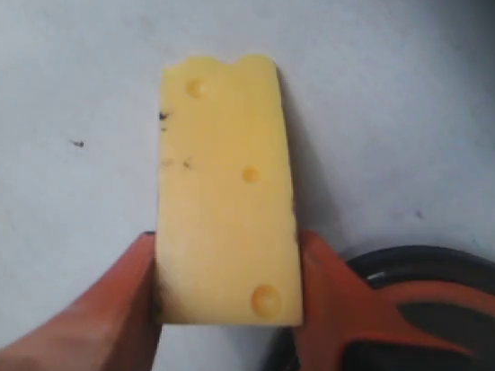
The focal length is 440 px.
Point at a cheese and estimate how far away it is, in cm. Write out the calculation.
Location: (227, 253)
Opposite edges: (222, 63), (230, 322)
Size in pixels = √((230 - 222)² + (322 - 63)²) = 259 px
Physical size ≈ 6.3 cm
Depth = focal length · physical size / size in pixels = 440 · 6.3 / 259 = 10.7 cm
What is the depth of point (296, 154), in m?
0.133
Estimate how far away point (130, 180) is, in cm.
14.0
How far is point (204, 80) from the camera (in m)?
0.115
